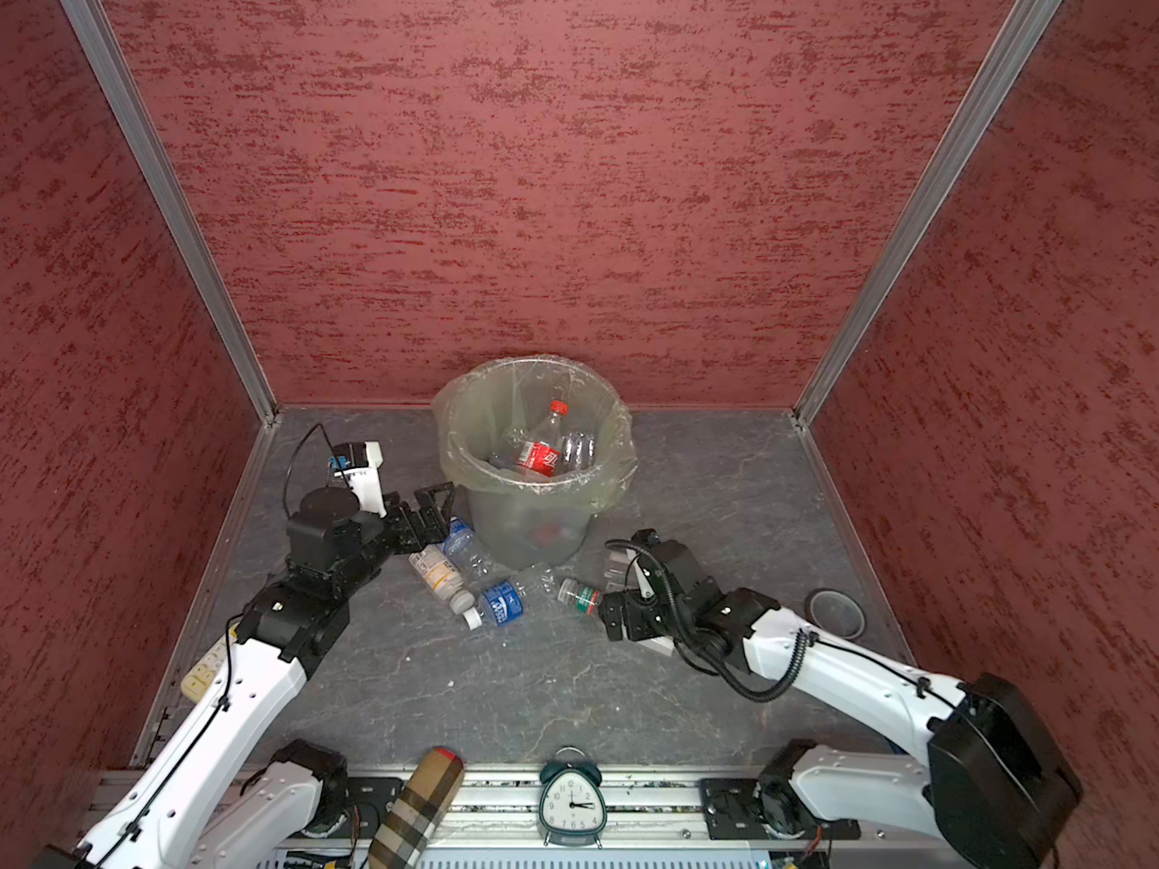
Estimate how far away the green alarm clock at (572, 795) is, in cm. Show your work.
Physical span ≈ 8.4 cm
Edges: (539, 795), (604, 795)
Apparent span = 604 − 539 = 65 px
Focal length ≈ 560 px
Distance = focal length × physical span / apparent span = 560 × 8.4 / 65 = 72.4 cm
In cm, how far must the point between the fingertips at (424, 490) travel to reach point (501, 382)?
25.0
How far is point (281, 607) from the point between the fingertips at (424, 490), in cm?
26.1
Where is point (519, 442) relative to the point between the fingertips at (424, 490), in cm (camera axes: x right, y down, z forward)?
13.1, -7.2, 21.9
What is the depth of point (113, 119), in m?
0.795
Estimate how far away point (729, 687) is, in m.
0.575
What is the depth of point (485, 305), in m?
1.059
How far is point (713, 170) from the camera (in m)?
0.867
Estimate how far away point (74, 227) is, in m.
0.723
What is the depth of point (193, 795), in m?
0.424
